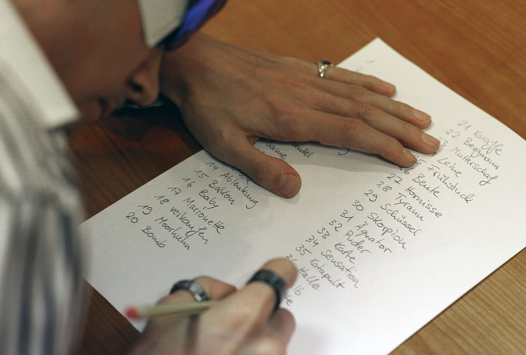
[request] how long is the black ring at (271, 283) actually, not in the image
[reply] Roughly 0.8 inches.
